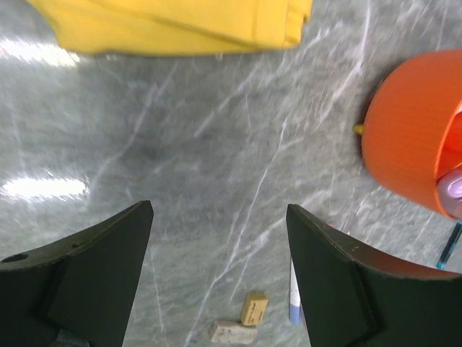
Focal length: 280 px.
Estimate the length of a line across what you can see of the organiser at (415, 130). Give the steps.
Actual size ≈ 13.2 cm
Edge pixels: (411, 58), (411, 200)
Size in pixels = 200 − 58 = 142 px
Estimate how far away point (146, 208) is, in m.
0.143
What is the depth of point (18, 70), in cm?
17.6
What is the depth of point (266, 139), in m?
0.260
